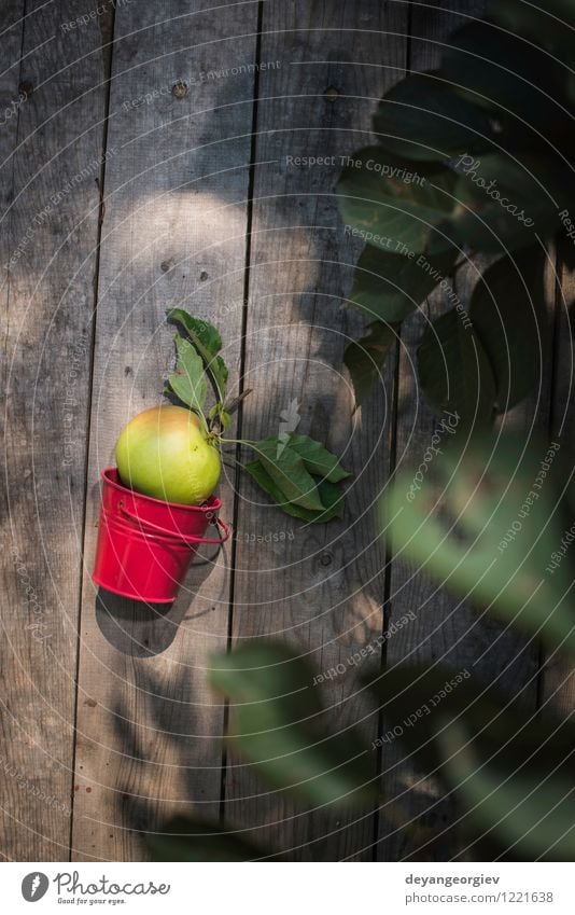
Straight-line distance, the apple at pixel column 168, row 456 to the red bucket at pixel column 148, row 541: 2.2 inches.
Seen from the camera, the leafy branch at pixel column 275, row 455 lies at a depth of 35.3 inches.
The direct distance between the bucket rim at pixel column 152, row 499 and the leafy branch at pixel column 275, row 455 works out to 3.8 inches.
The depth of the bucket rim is 33.3 inches.
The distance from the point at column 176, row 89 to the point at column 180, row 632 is 14.5 inches.
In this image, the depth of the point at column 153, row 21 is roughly 35.8 inches.
